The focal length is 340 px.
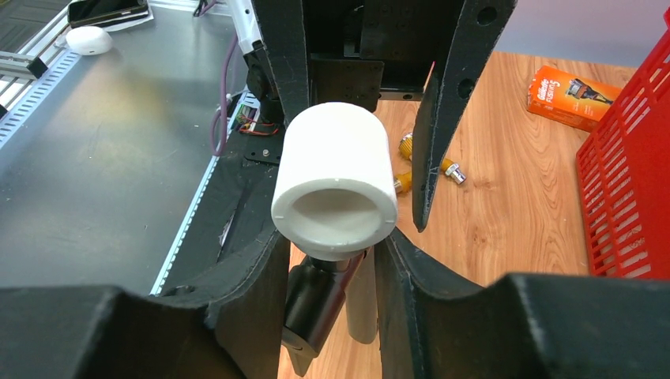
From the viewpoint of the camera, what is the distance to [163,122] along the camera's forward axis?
558 millimetres

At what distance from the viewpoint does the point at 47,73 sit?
62.0cm

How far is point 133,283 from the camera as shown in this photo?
42.3 cm

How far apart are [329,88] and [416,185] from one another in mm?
74

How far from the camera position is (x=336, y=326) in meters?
0.401

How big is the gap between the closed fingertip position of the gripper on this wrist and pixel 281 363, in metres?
0.297

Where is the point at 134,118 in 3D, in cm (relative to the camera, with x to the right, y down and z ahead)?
(-32.9, -11.6, 56.3)

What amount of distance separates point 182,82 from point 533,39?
2.254 feet

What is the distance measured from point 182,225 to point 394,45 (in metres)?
0.400

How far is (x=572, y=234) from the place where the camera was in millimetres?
464

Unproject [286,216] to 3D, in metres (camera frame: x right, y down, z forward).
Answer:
(-0.013, 0.008, 0.099)

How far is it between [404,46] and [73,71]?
0.706 m

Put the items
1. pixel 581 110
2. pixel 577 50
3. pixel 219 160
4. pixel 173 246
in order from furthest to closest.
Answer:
pixel 577 50
pixel 581 110
pixel 219 160
pixel 173 246

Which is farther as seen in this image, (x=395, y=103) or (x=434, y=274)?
(x=395, y=103)

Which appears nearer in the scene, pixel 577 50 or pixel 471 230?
pixel 471 230

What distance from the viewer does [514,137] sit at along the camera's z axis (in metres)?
0.551

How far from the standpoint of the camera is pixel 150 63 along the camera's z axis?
2.080ft

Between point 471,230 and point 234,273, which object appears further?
point 471,230

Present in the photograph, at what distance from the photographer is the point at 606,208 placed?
41.5 cm

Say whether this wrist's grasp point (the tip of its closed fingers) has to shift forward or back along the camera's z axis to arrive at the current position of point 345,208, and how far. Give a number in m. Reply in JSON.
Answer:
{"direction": "back", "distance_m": 0.045}

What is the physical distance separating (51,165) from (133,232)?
0.194m

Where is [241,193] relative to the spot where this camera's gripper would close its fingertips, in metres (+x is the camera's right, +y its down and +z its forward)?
(-0.124, -0.010, 0.340)

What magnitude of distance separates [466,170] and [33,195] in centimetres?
63.9

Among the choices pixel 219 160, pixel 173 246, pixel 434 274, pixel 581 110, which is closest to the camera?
pixel 434 274

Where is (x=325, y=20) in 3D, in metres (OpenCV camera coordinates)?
(-0.003, -0.080, 0.161)

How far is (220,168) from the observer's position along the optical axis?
0.510 metres

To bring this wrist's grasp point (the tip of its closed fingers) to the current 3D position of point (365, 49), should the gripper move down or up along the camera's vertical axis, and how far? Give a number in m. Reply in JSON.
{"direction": "up", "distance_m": 0.086}
